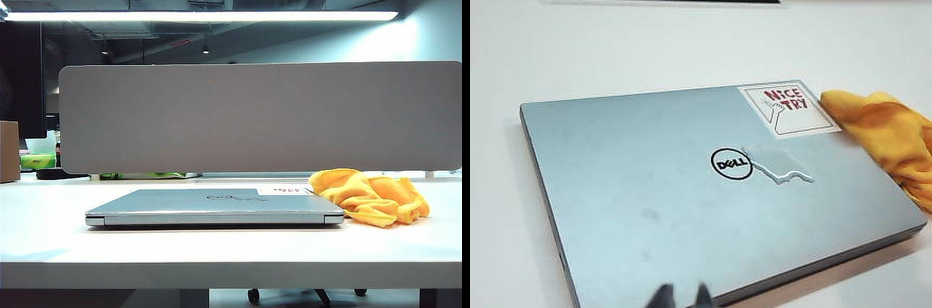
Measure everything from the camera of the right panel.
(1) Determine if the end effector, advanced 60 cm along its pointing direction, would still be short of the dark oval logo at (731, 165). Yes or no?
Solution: No.
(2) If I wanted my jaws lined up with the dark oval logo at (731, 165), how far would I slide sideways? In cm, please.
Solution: 0.6 cm right.
